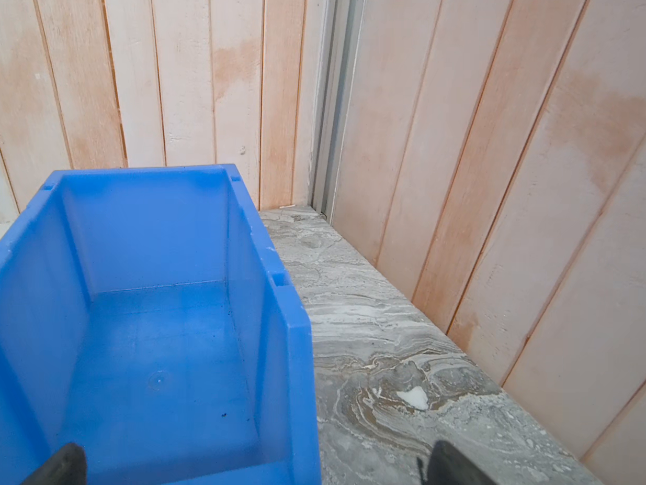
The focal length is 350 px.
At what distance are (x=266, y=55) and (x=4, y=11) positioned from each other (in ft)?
0.958

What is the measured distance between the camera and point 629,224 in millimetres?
281

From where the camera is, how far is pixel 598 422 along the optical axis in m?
0.302

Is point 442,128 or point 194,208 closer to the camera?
point 194,208

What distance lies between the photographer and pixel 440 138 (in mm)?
402

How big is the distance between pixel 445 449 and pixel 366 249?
42.9cm

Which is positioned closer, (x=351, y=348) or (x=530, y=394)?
(x=351, y=348)

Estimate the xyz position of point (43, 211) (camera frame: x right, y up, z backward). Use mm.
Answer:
(-189, 20, -207)

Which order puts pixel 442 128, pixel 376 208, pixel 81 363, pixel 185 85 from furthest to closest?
pixel 376 208, pixel 185 85, pixel 442 128, pixel 81 363

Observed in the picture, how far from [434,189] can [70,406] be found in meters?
0.388

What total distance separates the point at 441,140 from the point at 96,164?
0.410 m

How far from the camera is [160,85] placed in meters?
0.417

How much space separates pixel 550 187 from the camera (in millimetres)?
320

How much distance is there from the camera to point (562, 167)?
1.025 ft

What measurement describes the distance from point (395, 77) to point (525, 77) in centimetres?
14.8

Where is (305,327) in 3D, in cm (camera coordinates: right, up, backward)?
(-0.9, -3.4, -14.9)

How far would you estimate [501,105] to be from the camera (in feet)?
1.137

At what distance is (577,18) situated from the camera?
0.297 metres

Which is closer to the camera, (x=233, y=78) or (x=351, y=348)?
(x=351, y=348)

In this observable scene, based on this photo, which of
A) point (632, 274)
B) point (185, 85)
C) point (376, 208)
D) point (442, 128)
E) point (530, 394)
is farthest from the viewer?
point (376, 208)

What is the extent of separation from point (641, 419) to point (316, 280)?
0.831 ft

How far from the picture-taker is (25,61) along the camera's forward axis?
33.9 cm

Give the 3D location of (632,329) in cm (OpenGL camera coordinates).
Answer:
(20.6, -5.7, -28.3)
